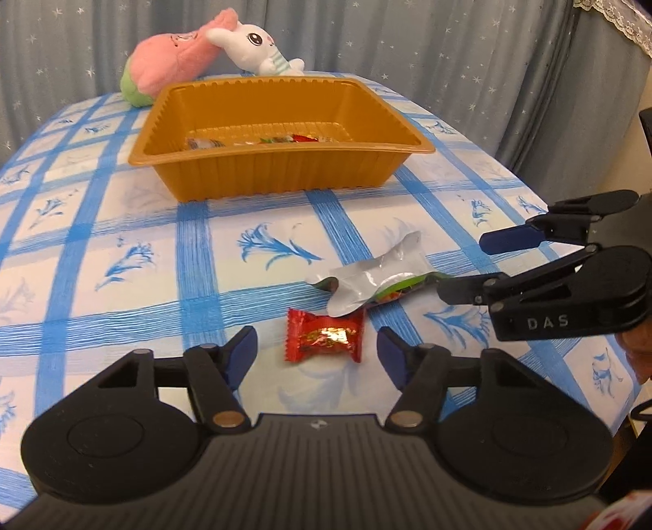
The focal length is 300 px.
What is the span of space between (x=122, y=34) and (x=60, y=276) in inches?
26.18

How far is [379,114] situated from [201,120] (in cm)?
22.6

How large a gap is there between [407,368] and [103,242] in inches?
9.73

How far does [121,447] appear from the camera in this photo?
43mm

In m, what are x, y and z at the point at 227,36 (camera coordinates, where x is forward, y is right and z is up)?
(0.384, -0.149, 0.360)

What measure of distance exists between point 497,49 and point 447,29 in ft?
0.725

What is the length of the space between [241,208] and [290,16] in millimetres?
637

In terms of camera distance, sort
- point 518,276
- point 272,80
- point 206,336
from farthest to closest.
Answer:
point 272,80, point 206,336, point 518,276

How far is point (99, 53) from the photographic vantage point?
45.9 centimetres

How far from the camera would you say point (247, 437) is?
0.054 meters

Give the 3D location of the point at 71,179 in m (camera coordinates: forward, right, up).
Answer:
(0.266, -0.296, 0.093)

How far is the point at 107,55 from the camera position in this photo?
480 mm

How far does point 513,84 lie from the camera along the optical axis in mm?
846

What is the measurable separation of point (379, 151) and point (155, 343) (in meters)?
0.223

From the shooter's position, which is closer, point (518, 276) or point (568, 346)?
point (518, 276)

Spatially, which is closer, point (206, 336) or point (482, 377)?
point (482, 377)

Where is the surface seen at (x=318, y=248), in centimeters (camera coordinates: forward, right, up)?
(23.7, 0.0, 0.8)

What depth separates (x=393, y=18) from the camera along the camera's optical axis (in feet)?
2.147

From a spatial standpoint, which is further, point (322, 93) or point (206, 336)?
point (322, 93)

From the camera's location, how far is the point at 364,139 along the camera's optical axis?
0.356m

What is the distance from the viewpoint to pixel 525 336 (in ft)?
0.372

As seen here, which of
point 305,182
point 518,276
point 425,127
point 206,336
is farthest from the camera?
point 425,127

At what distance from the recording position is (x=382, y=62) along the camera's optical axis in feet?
2.503
